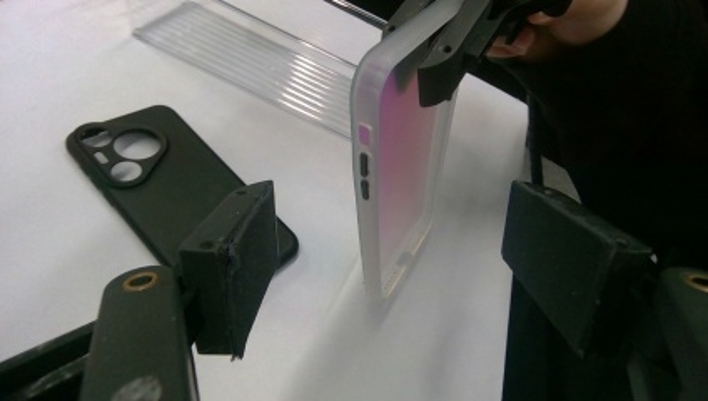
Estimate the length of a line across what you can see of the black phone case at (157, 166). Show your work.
Physical size ≈ 7.8 cm
Endpoints: (114, 206), (194, 133)
Size in pixels = √((194 − 114)² + (206 − 133)²) = 108 px
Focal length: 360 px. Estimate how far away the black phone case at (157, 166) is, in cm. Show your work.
Depth = focal length × physical size ÷ size in pixels = 360 × 7.8 ÷ 108 = 26.0 cm
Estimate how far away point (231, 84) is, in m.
0.335
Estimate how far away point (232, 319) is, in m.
0.072
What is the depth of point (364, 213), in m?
0.141
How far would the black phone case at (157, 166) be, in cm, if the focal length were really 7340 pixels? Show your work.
Depth = focal length × physical size ÷ size in pixels = 7340 × 7.8 ÷ 108 = 530.1 cm
